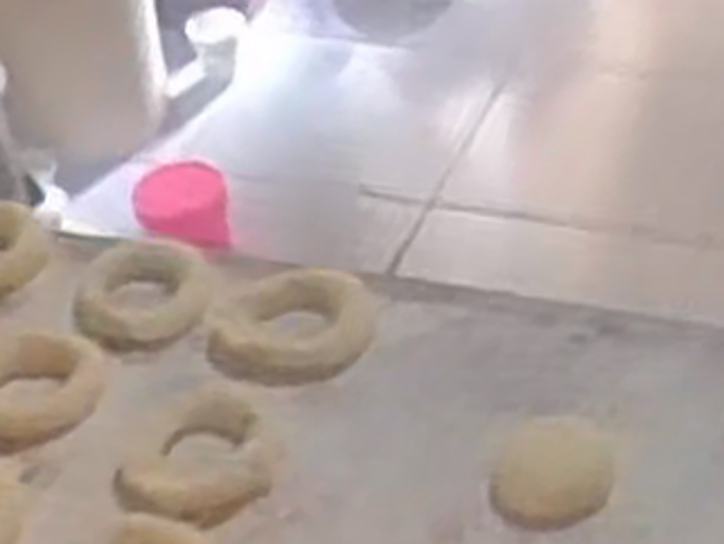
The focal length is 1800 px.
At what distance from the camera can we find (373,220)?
272.7cm

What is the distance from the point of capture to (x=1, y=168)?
203.9 cm

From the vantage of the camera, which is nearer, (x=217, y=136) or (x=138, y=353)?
(x=138, y=353)

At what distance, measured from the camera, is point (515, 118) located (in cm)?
283.0

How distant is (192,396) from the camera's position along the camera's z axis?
76.7 centimetres

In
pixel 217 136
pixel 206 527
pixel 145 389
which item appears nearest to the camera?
pixel 206 527

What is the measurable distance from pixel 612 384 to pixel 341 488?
122mm

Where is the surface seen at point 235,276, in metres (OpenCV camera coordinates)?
(-0.058, 0.002, 0.834)

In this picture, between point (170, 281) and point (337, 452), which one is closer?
point (337, 452)

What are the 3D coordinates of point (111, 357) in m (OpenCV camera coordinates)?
(-0.110, 0.038, 0.800)

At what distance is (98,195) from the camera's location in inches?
106.44

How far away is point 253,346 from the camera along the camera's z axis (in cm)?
78.8

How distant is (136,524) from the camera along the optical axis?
0.705 m

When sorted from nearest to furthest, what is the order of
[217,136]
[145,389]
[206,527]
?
[206,527] < [145,389] < [217,136]

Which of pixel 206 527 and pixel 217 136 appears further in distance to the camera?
pixel 217 136

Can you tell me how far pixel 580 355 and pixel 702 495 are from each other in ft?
0.308

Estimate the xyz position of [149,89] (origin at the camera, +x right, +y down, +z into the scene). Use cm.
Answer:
(-31.5, -27.2, 269.8)

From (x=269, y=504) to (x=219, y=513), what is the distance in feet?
0.064

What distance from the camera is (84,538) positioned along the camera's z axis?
2.307ft

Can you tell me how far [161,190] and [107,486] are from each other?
1.749 meters

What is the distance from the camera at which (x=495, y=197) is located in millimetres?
2825

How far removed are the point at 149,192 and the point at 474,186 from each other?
0.604 m

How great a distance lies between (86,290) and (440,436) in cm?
19.3
